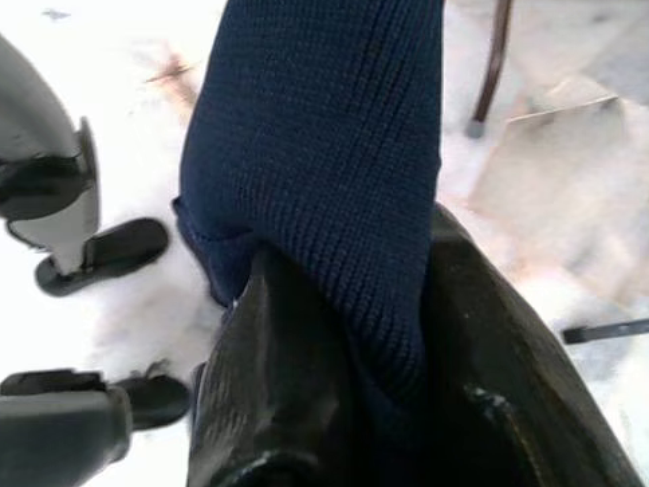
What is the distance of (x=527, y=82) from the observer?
2.973ft

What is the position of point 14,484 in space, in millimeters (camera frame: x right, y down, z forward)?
(-172, 133, 292)

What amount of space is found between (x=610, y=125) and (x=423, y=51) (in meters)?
0.983

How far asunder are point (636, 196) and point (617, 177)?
0.043 meters

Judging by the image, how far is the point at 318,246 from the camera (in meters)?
0.062

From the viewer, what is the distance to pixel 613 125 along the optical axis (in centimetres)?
91.8

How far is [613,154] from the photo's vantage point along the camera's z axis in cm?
91.0

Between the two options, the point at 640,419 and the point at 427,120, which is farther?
the point at 640,419

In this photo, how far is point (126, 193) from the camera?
782 millimetres

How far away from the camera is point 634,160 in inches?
35.98

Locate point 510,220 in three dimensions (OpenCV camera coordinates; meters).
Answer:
(0.291, -0.037, 0.863)

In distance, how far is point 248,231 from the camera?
7.7 centimetres

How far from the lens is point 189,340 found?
2.491 ft

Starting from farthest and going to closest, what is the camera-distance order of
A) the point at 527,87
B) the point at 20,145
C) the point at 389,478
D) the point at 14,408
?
the point at 527,87 > the point at 20,145 > the point at 14,408 > the point at 389,478

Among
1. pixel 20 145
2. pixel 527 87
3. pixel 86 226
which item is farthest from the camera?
pixel 527 87

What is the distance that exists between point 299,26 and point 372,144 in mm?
19

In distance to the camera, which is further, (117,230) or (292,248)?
(117,230)

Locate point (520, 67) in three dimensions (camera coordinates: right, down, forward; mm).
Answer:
(328, -295, 908)

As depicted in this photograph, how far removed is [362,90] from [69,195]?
0.443 meters

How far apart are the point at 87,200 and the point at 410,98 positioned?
0.473 m

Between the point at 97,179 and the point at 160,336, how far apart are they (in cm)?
33.9

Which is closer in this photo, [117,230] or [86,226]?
[86,226]

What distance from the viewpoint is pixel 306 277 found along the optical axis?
6.5 cm
